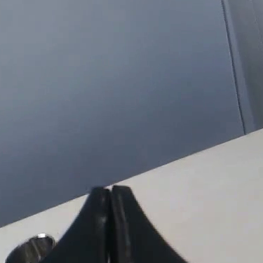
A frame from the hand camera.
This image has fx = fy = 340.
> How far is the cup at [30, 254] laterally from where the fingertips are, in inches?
Left: 4.3 in
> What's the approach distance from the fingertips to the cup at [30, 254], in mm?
Around 278 mm
